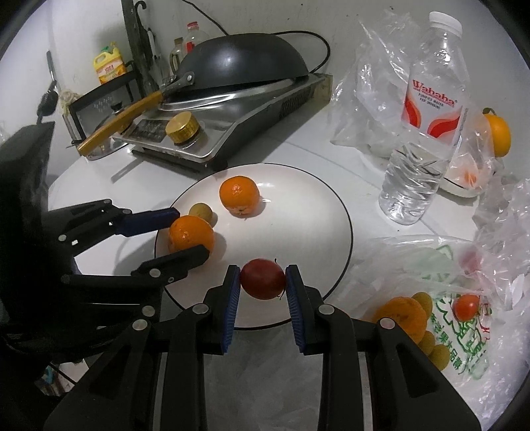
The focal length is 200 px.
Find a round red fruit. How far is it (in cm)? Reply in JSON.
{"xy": [263, 278], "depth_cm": 11.2}
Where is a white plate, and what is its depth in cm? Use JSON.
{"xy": [298, 215], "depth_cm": 20.4}
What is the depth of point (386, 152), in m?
0.259
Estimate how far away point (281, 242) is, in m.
0.188
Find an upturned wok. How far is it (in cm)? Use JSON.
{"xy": [238, 70], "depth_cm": 27.9}
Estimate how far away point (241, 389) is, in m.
0.108
